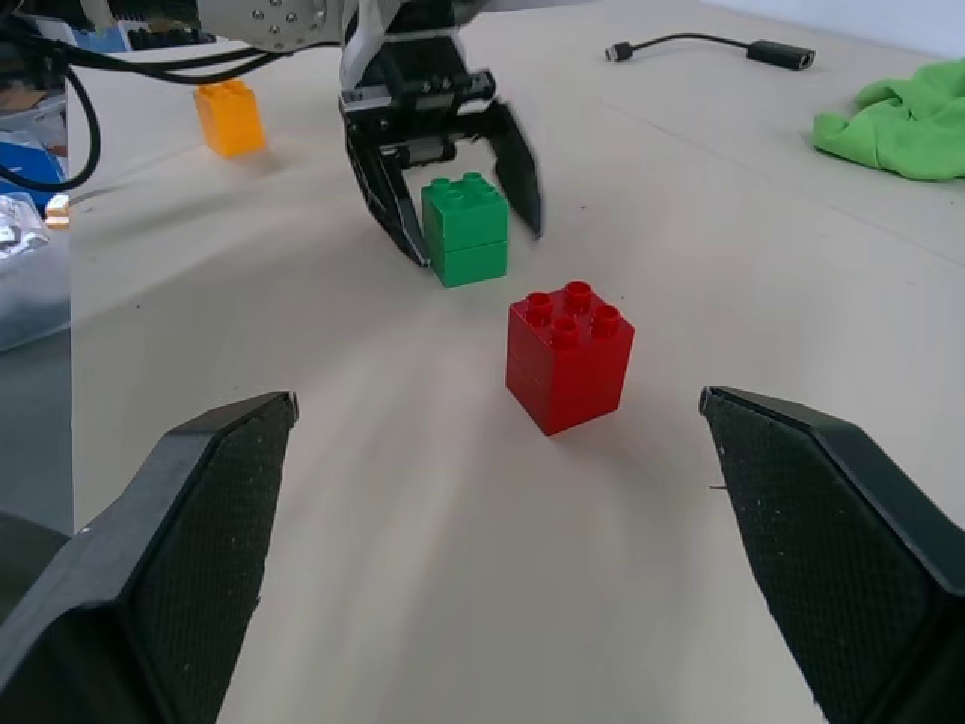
Going straight from the red cube seen at (569, 358) to the yellow-orange cube seen at (231, 119) covers 31.1 centimeters.
Width-wise, the yellow-orange cube seen at (231, 119) comes in at 3.9 centimeters.
The estimated depth of the yellow-orange cube seen at (231, 119) from the camera is 38.4 centimeters.
